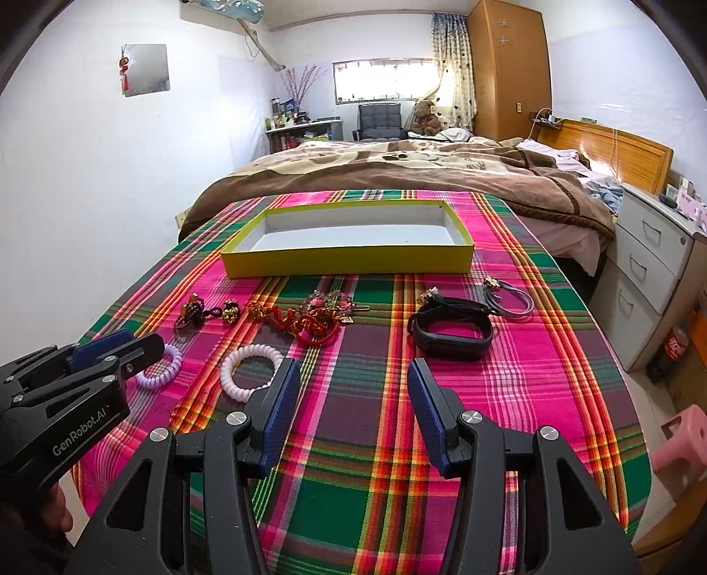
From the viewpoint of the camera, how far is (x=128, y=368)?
0.107m

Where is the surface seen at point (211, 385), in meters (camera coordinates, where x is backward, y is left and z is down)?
(-0.179, 0.106, 0.067)

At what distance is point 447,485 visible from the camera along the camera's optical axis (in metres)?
0.113

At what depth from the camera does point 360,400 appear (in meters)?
0.166

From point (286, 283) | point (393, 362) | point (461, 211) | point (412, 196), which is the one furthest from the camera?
point (412, 196)

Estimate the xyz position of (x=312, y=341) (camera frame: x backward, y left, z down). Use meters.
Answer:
(-0.207, 0.030, 0.034)

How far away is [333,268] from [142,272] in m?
1.532

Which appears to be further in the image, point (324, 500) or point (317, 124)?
point (317, 124)

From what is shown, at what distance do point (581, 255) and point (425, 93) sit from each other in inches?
100.11

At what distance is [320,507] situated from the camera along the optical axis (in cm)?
11.1

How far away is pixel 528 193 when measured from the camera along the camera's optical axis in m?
0.721

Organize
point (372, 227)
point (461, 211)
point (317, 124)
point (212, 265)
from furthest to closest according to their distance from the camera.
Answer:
point (317, 124)
point (461, 211)
point (372, 227)
point (212, 265)

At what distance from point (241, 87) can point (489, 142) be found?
2191 millimetres

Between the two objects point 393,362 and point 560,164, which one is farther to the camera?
point 560,164

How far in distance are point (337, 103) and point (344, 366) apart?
10.540 ft

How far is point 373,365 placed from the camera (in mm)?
189

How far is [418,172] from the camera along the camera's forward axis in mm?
894

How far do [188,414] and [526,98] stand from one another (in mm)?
2671

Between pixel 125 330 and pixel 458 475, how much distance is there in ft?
0.693

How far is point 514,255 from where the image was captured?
0.291 metres

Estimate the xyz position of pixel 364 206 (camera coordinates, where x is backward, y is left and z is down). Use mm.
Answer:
(-385, -20, -132)

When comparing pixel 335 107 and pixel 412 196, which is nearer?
pixel 412 196

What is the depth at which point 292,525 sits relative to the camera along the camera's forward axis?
0.101 metres
